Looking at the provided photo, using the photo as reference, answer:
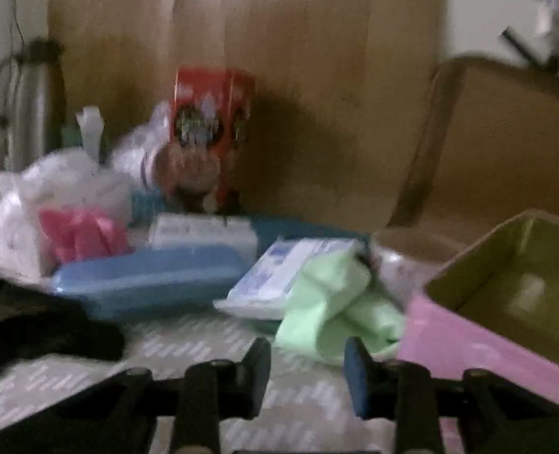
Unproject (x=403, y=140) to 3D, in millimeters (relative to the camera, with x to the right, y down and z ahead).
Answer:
(154, -113, 459)

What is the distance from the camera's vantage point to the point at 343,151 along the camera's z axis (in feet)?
1.557

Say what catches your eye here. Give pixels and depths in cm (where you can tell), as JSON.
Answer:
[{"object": "white-and-blue packet", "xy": [285, 269]}, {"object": "steel flask", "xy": [34, 100]}, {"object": "green cloth", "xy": [342, 305]}, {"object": "red snack bag", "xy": [208, 131], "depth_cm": 48.3}, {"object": "paper cup", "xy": [398, 244]}]

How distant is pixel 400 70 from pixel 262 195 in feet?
0.802

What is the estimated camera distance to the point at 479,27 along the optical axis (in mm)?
425

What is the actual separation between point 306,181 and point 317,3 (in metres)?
0.241

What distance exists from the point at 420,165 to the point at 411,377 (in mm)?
417

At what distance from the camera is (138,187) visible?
1.671 feet

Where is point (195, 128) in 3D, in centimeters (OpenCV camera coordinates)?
(-11.1, -13.0, 48.3)

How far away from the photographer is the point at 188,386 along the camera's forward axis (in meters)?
0.081

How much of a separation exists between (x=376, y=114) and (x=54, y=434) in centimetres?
47.1

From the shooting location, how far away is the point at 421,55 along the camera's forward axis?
0.432 m

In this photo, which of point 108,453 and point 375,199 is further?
point 375,199

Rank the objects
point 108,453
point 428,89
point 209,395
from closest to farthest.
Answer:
point 108,453 < point 209,395 < point 428,89

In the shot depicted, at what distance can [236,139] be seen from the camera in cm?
49.5

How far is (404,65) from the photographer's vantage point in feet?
1.440

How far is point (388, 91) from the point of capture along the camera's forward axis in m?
0.449
